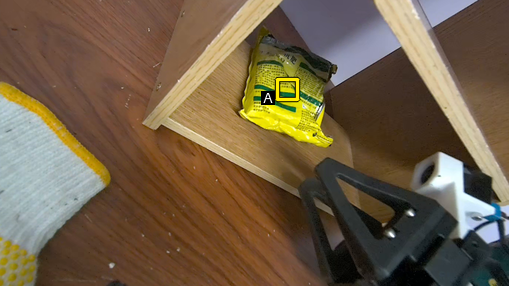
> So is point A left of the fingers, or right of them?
right
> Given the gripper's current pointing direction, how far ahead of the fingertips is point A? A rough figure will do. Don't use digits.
one hundred ninety-seven millimetres
